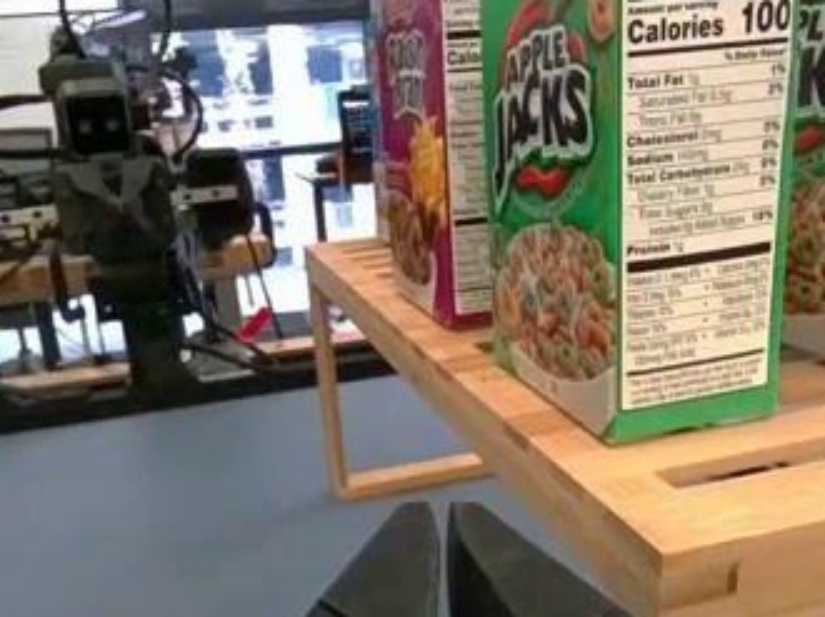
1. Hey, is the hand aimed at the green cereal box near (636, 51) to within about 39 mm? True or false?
false
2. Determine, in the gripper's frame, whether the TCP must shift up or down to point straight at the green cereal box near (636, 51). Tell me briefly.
Go up.
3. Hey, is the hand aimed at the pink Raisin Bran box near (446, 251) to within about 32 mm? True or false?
true
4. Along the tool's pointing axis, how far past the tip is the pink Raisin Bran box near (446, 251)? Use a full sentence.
The approach depth from the fingertips to the pink Raisin Bran box near (446, 251) is about 17.3 cm.
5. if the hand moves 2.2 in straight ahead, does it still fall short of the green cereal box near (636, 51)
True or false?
true
